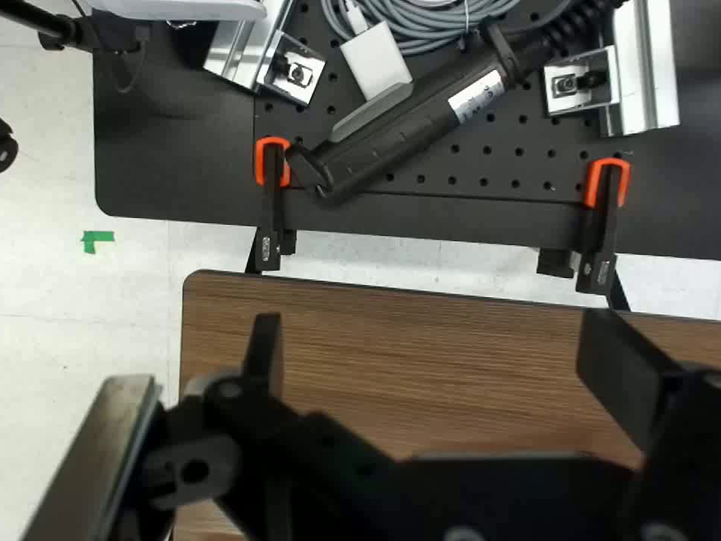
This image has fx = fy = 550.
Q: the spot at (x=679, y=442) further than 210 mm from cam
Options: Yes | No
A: No
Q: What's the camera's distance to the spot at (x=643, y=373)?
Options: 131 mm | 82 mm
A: 131 mm
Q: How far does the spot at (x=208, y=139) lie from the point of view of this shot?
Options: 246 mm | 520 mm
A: 520 mm
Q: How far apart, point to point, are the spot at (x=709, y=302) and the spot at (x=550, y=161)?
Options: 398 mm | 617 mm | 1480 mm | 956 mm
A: 956 mm
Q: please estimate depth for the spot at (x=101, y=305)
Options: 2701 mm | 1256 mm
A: 1256 mm
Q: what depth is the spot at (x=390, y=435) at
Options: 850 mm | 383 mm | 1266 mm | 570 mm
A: 570 mm
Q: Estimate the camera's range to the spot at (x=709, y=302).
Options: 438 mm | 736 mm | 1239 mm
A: 1239 mm
